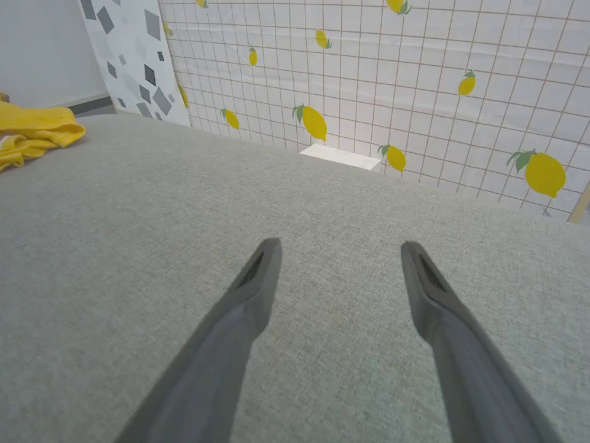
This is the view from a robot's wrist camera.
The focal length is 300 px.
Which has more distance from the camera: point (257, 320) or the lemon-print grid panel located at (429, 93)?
the lemon-print grid panel located at (429, 93)

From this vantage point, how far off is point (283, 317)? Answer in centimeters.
14.7 cm

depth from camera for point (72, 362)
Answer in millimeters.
139 mm

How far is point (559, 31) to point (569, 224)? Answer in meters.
0.485 m

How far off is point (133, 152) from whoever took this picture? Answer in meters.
0.329 m

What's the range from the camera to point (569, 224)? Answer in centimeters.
20.3 cm

